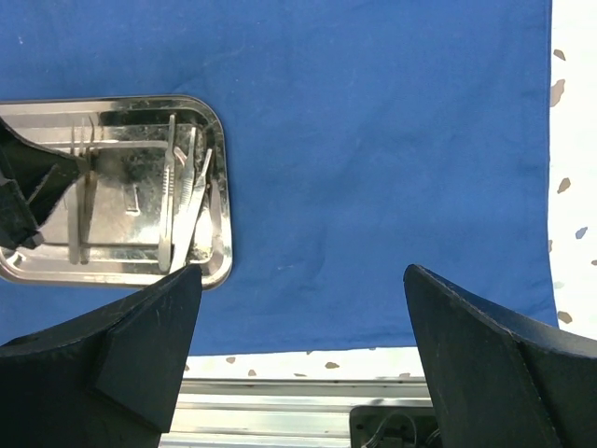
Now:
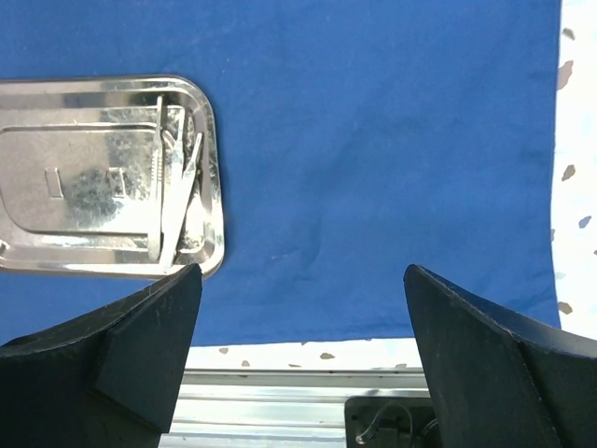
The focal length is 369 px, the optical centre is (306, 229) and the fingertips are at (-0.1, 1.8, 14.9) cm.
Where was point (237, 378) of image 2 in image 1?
[243, 387]
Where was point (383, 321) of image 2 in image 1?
[387, 330]
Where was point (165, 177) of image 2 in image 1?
[176, 191]
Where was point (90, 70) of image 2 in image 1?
[107, 91]
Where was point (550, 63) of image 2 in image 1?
[543, 81]
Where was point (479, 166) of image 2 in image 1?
[478, 179]
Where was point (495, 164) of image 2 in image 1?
[493, 177]
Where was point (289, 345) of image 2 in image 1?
[295, 355]
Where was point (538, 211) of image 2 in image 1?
[535, 222]
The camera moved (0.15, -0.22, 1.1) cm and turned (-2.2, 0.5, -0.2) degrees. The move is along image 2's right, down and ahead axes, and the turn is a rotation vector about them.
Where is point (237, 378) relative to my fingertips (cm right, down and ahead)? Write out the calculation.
Same point in image 1: (243, 387)
Lens distortion: small
Corrected for the turn = (243, 387) rotated by (2.2, -0.5, 0.2) degrees = (240, 370)
Disparity in y = 370 - 378 = -8 px, too small to triangulate
Depth ≈ 35.5 cm
Right of the camera = (x - centre x) · depth / focal length = (237 - 306) · 35.5 / 369 = -6.6 cm
Down from the camera = (y - centre y) · depth / focal length = (378 - 229) · 35.5 / 369 = 14.3 cm
Offset = (right, down, depth) - fingertips = (-6.6, 14.3, 35.5) - (-0.1, 1.8, 14.9) = (-6.5, 12.5, 20.6) cm
Between the fingers? no
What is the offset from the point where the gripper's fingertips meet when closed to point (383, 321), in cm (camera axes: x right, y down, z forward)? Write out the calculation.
Same point in image 1: (387, 330)
Lens distortion: small
Corrected for the turn = (387, 330) rotated by (2.2, -0.5, 0.2) degrees = (383, 315)
Disparity in y = 315 - 321 = -6 px, too small to triangulate
Depth ≈ 30.7 cm
Right of the camera = (x - centre x) · depth / focal length = (383 - 306) · 30.7 / 369 = 6.4 cm
Down from the camera = (y - centre y) · depth / focal length = (321 - 229) · 30.7 / 369 = 7.7 cm
Offset = (right, down, depth) - fingertips = (6.4, 7.7, 30.7) - (-0.1, 1.8, 14.9) = (6.5, 5.9, 15.8) cm
Between the fingers? no
